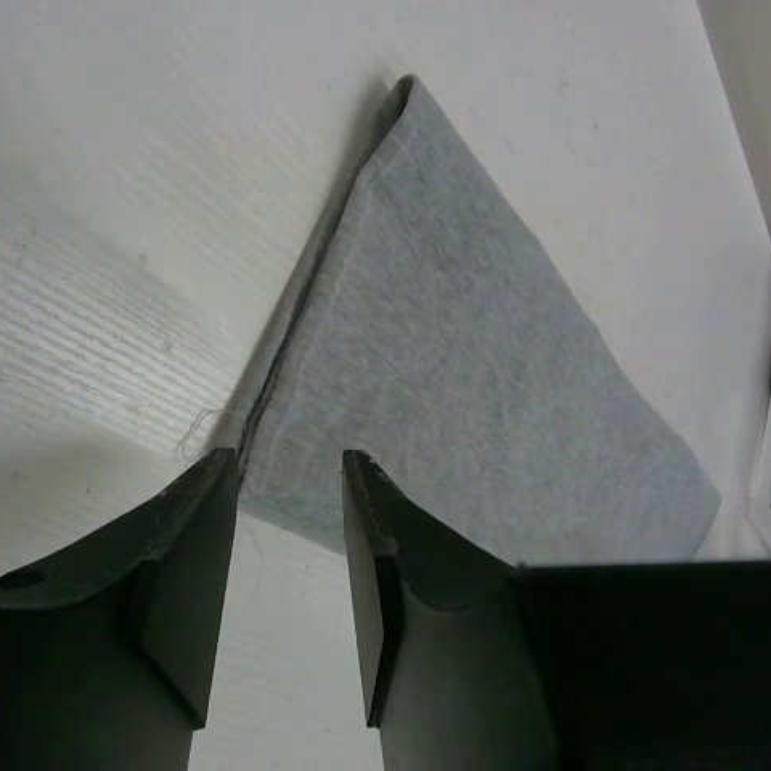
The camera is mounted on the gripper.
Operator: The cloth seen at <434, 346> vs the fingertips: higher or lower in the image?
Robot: Higher
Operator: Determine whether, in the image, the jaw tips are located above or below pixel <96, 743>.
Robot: Above
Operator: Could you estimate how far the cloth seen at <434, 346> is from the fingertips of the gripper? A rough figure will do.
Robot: About 14 centimeters
